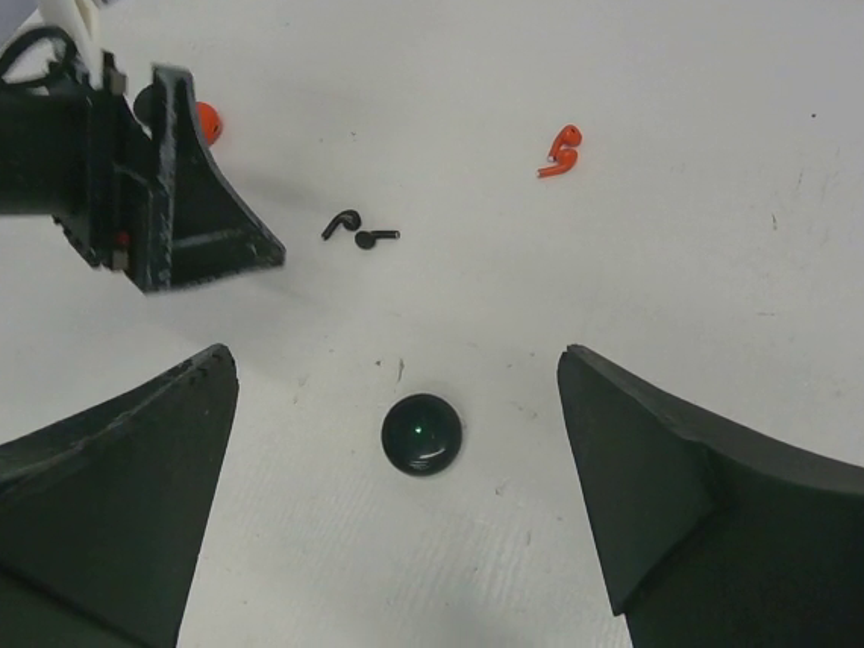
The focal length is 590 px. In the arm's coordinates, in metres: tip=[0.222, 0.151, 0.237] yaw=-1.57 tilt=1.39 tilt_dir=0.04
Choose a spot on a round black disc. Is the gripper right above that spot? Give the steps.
Round black disc: pixel (423, 427)
Where the gripper would land: (480, 500)
Offset right in the picture ≈ -0.029 m
Offset up in the picture ≈ 0.039 m
Picture right, in the arm's axes = (cos(yaw), sin(yaw)) = (cos(-1.57), sin(-1.57)) = (0.001, -1.000)
Picture up, in the arm's axes = (-sin(yaw), cos(yaw)) = (1.000, 0.001)
Move = offset right × picture right + offset up × picture up = -0.029 × (0.001, -1.000) + 0.039 × (1.000, 0.001) = (0.039, 0.029) m
New position = tip + move = (0.222, 0.151) + (0.039, 0.029) = (0.261, 0.180) m
Distance to move = √(0.039² + 0.029²) = 0.049 m
Lined up (within 0.02 m)? 0.049 ≥ 0.02, so no
